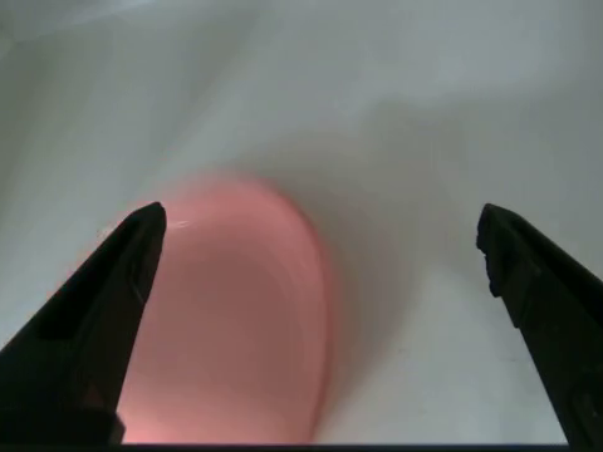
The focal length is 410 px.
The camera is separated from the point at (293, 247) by 187 mm.
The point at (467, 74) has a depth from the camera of 206 mm.
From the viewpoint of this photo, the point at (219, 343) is 177 mm away.
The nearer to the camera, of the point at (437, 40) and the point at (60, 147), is the point at (437, 40).
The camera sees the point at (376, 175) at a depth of 192 mm.
